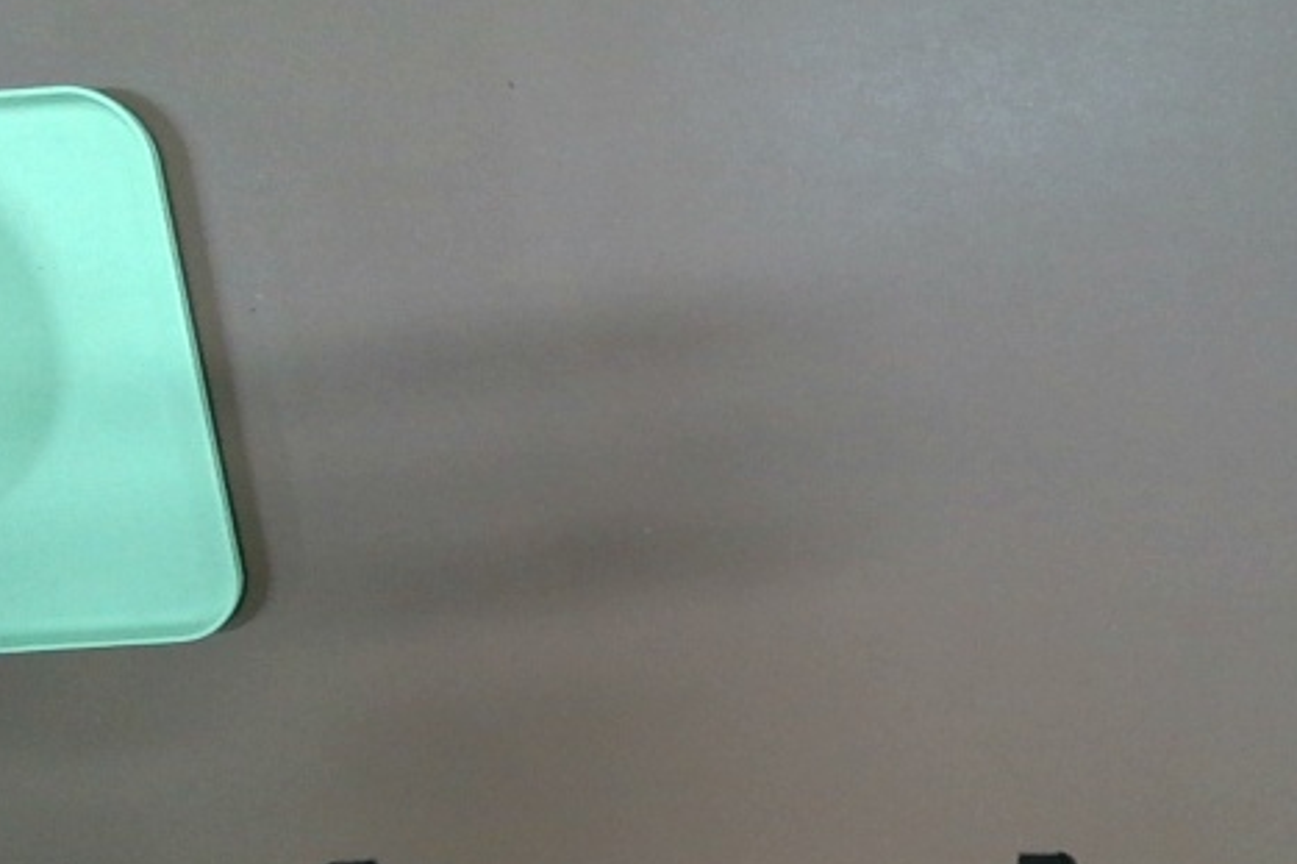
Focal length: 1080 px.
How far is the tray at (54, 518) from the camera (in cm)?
53.1
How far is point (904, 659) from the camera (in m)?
0.550
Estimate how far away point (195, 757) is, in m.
0.571
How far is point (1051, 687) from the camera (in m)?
0.553
